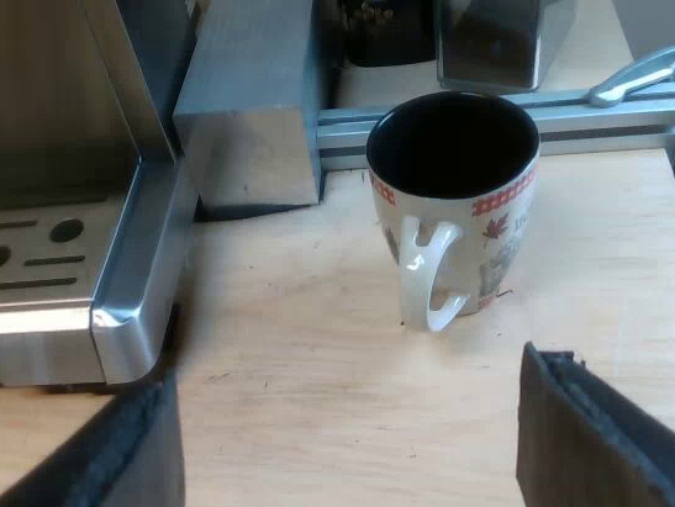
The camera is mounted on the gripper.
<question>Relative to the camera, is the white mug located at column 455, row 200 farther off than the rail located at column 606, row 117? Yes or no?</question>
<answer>No</answer>
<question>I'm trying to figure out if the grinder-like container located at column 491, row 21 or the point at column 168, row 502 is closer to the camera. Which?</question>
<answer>The point at column 168, row 502</answer>
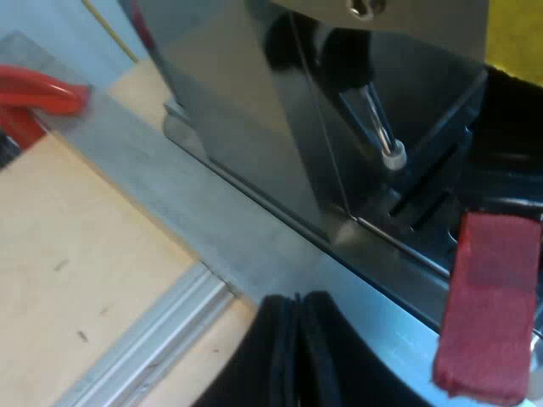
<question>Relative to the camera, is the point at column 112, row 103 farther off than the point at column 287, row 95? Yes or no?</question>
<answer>Yes</answer>
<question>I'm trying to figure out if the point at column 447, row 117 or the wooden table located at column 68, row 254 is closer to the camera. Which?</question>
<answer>The point at column 447, row 117</answer>
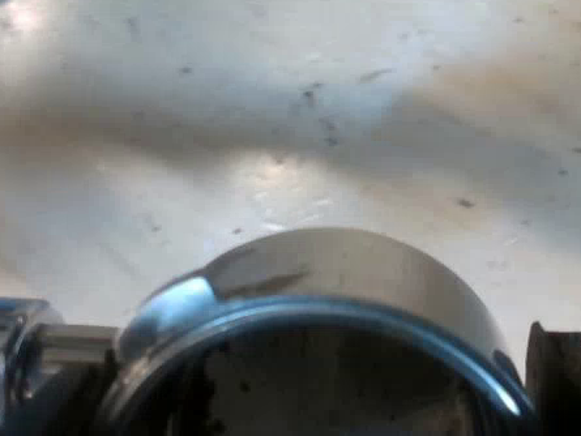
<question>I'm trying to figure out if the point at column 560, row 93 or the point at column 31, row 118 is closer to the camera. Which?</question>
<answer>The point at column 560, row 93</answer>
